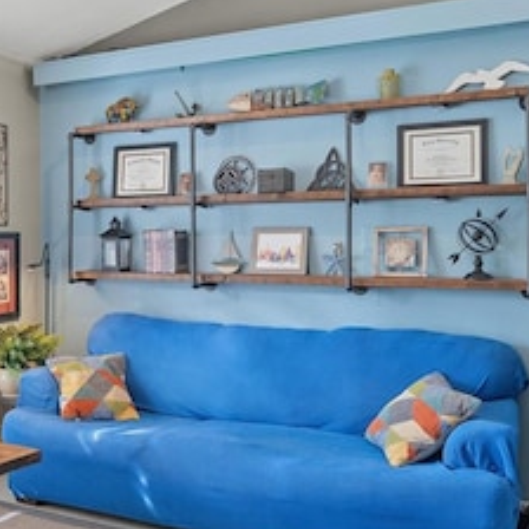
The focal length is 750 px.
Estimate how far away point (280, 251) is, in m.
4.027
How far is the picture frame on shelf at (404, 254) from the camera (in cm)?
372.1
